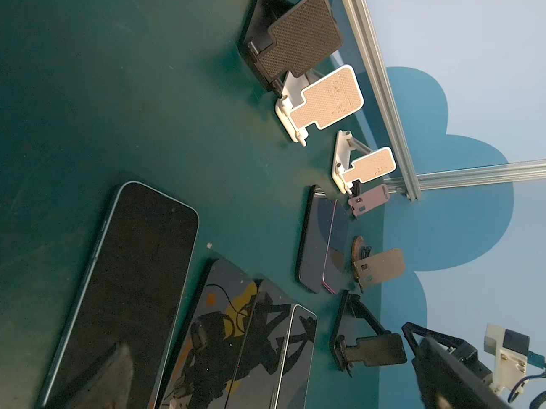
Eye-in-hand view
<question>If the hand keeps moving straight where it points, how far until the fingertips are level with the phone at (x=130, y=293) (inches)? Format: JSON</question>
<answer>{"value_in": 3.1}</answer>
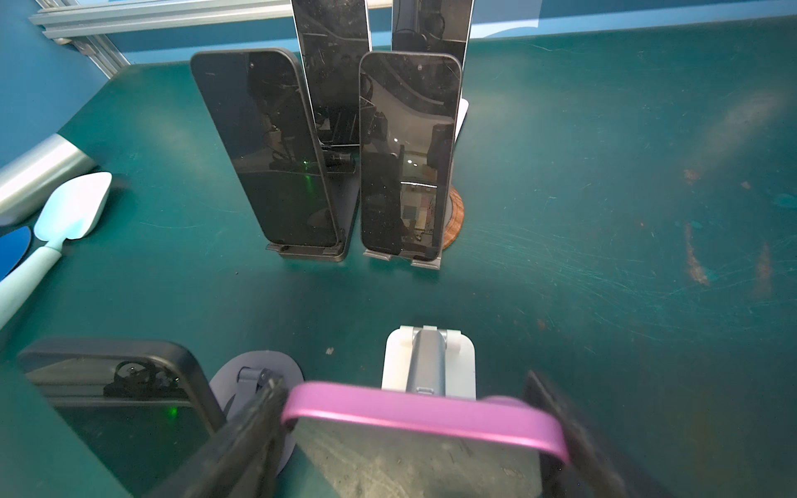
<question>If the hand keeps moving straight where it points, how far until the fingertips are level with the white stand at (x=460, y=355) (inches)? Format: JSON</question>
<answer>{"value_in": 3.4}</answer>
